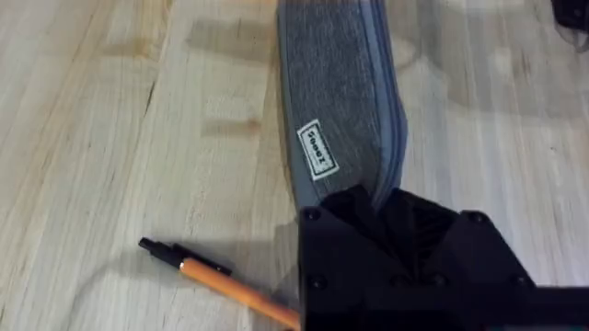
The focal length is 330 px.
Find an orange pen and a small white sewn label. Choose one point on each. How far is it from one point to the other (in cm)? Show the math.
Orange pen: pixel (195, 266), depth: about 22.1 cm
Small white sewn label: pixel (324, 166), depth: about 22.3 cm
Gap in the image plane: about 10.8 cm
Depth gap = 22.3 - 22.1 = 0.2 cm
Distance = sqrt(gap in the image plane^2 + depth gap^2) = sqrt(10.8^2 + 0.2^2) = 10.8 cm
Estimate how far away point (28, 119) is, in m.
0.249
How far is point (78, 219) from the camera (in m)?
0.231
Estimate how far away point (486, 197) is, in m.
0.274
